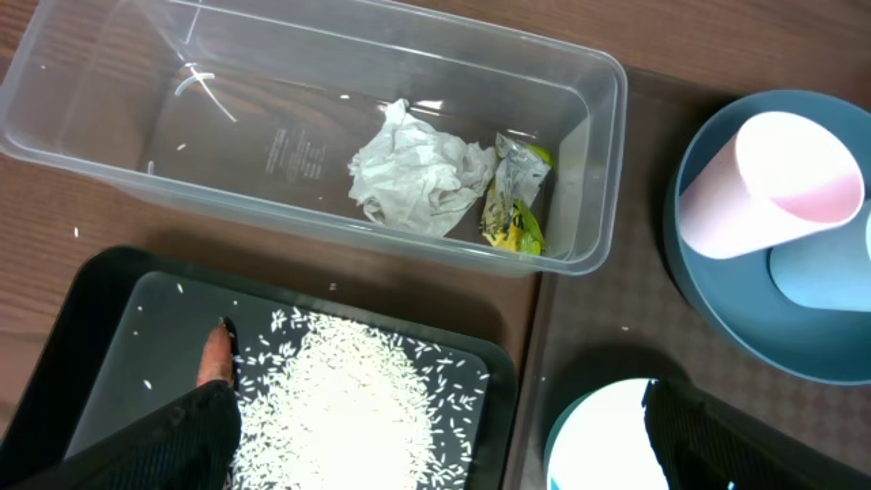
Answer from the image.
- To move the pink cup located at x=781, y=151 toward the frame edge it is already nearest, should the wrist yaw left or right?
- Left
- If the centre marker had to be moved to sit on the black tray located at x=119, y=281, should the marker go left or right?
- Left
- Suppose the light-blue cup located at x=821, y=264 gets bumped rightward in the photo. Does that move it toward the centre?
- No
